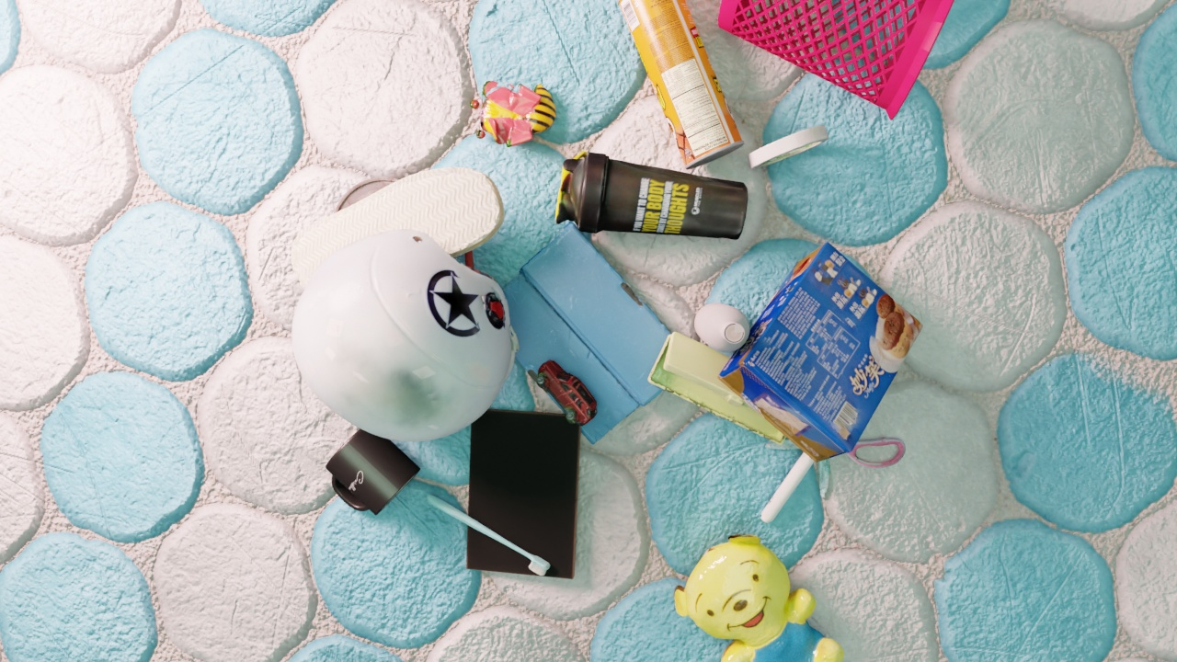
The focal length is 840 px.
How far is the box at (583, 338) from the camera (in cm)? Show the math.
Opposite edges: (524, 265), (644, 404)
Real size ≈ 22.8 cm
Size in pixels = √((644 − 524)² + (404 − 265)²) = 184 px
Distance = focal length × real size ÷ size in pixels = 840 × 22.8 ÷ 184 = 104.1 cm
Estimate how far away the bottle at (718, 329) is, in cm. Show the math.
Opposite edges: (693, 327), (750, 327)
Real size ≈ 6.4 cm
Size in pixels = 750 − 693 = 57 px
Distance = focal length × real size ÷ size in pixels = 840 × 6.4 ÷ 57 = 94.3 cm
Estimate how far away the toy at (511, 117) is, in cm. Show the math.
Opposite edges: (482, 114), (555, 113)
Real size ≈ 8.9 cm
Size in pixels = √((555 − 482)² + (114 − 113)²) = 73 px
Distance = focal length × real size ÷ size in pixels = 840 × 8.9 ÷ 73 = 102.4 cm
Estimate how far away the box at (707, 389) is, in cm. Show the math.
Opposite edges: (650, 371), (785, 437)
Real size ≈ 18.0 cm
Size in pixels = √((785 − 650)² + (437 − 371)²) = 150 px
Distance = focal length × real size ÷ size in pixels = 840 × 18.0 ÷ 150 = 100.8 cm
